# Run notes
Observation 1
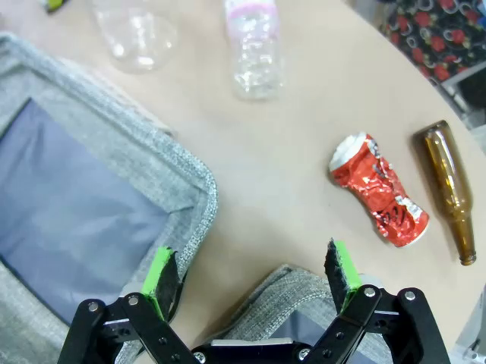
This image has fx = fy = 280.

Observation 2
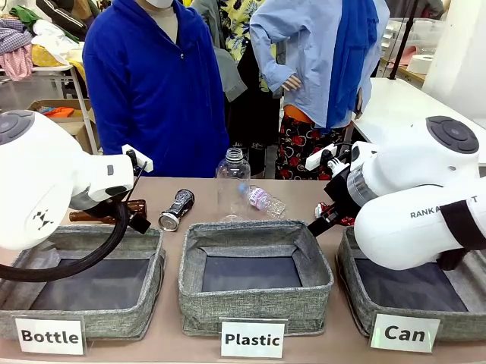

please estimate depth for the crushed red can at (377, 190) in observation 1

It's about 24.8 centimeters away.

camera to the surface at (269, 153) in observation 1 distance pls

About 27.5 centimeters.

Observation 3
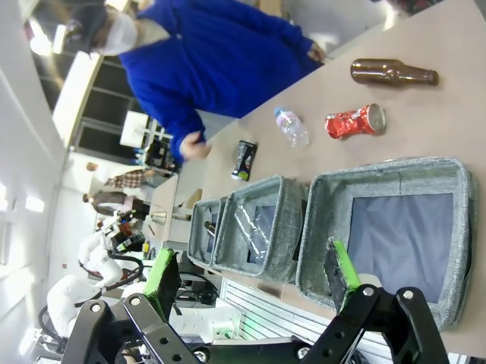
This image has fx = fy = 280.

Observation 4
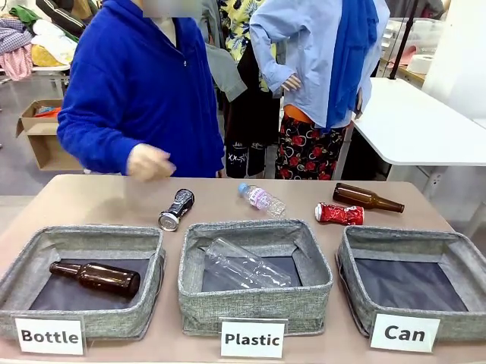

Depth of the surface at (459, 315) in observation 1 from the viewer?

The camera is 29.9 centimeters from the surface at (459, 315) in observation 1.

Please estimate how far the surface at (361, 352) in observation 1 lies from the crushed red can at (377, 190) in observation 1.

approx 18.9 centimeters

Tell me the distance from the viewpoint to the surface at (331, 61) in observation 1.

I'd estimate 29.6 centimeters.

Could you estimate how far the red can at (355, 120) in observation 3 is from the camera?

I'd estimate 47.5 centimeters.

